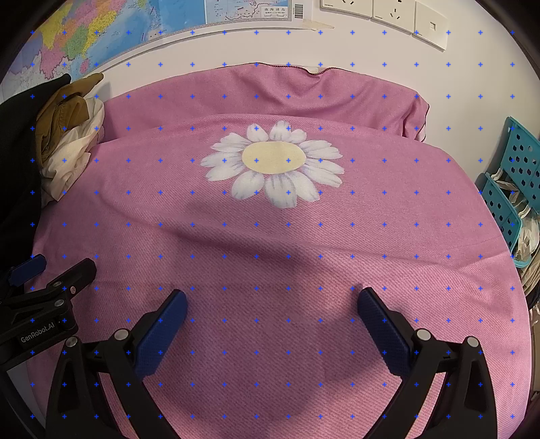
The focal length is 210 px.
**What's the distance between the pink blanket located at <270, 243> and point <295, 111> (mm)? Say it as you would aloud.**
Two hundred fifty-three millimetres.

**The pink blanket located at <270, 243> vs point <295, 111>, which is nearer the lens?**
The pink blanket located at <270, 243>.

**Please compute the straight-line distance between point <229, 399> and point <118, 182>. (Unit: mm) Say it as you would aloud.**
Two hundred thirty-eight millimetres.

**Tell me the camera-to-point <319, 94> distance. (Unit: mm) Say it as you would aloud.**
Two hundred seventy-five millimetres.

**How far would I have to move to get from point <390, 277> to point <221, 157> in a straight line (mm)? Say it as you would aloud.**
One hundred eighty-seven millimetres.

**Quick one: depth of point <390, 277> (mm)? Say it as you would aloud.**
One hundred seventeen millimetres.

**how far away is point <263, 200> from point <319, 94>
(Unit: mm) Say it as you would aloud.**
Two hundred forty millimetres.

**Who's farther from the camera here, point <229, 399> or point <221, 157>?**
Point <221, 157>.

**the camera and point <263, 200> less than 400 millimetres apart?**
Yes.

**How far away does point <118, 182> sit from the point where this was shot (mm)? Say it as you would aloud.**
One hundred ninety-one millimetres.

